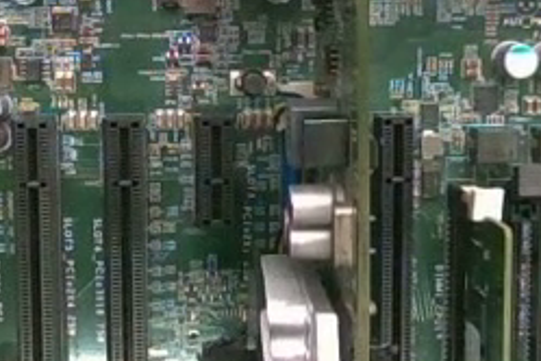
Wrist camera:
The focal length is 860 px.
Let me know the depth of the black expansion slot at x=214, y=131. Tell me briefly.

The camera is 198 millimetres from the black expansion slot at x=214, y=131.

